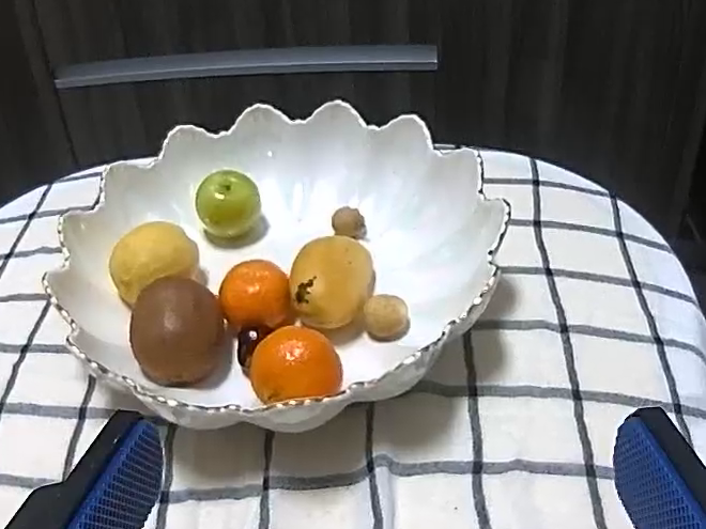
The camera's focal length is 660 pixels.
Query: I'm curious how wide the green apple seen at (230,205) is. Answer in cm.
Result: 4.7 cm wide.
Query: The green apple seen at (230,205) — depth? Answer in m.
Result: Depth: 0.454 m.
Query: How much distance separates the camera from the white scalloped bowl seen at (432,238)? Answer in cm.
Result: Looks like 44.8 cm.
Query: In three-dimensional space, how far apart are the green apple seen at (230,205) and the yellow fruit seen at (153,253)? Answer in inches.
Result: The distance is about 3.1 in.
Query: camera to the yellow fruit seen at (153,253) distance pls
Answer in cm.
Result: Approximately 39.3 cm.
